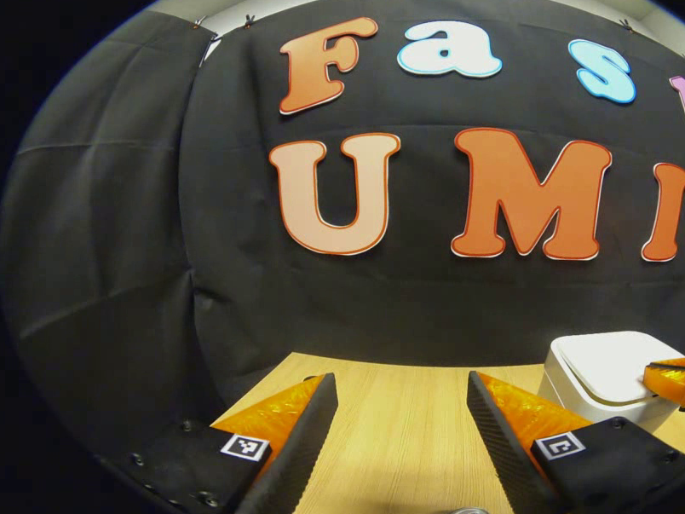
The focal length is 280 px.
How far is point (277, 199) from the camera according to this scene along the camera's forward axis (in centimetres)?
59.4

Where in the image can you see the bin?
(601, 366)

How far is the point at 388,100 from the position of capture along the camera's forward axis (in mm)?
442

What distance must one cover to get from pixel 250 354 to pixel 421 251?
0.515 m

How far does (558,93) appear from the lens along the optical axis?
0.318 meters

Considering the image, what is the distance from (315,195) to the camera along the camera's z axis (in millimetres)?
552

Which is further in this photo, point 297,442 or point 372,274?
point 372,274

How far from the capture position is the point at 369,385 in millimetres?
525

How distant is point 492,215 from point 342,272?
0.335 m

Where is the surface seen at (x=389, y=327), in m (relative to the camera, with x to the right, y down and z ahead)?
(0.101, 0.179, 0.581)

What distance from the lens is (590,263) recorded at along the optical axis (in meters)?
0.380

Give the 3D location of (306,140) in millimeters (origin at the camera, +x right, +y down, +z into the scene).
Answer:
(-87, -277, 528)

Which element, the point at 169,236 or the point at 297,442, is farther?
the point at 169,236

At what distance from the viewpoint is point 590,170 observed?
332 millimetres

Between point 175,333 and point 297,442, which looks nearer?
point 297,442

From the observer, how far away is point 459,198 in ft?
1.477

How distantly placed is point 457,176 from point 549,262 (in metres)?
0.267

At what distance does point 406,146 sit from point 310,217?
255 millimetres
